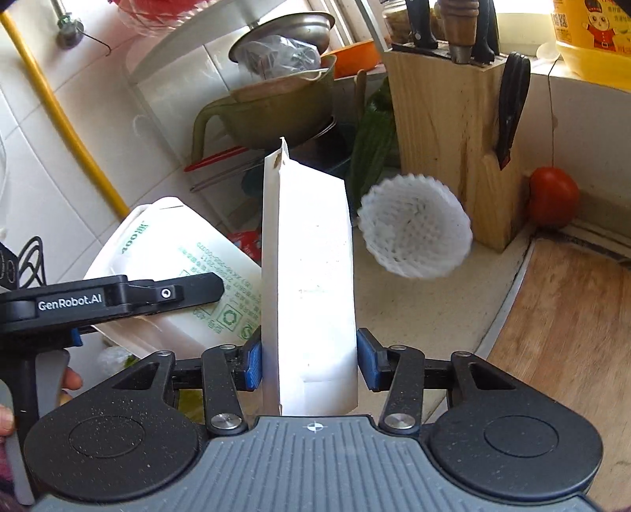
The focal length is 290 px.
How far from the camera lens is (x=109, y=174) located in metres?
0.341

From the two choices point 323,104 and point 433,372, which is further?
point 323,104

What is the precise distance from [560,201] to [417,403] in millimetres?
277

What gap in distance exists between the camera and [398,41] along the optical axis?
269 mm

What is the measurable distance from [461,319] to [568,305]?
100 mm

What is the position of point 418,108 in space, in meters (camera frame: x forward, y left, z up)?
(0.231, -0.091, 0.148)

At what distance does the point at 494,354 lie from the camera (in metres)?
0.186

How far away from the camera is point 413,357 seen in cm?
8.7

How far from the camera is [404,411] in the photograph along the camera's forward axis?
0.061 meters

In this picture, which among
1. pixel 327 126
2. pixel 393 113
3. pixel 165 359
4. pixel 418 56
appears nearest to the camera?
pixel 165 359

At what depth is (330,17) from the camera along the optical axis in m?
0.297

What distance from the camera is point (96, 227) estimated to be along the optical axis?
0.350 metres

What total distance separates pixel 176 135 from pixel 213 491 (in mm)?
468

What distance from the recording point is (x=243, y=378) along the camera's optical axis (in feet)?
0.292

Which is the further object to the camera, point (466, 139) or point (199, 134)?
point (199, 134)

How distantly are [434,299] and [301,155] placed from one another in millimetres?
247

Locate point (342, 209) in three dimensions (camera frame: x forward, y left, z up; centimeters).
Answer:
(13.2, -1.0, 2.7)
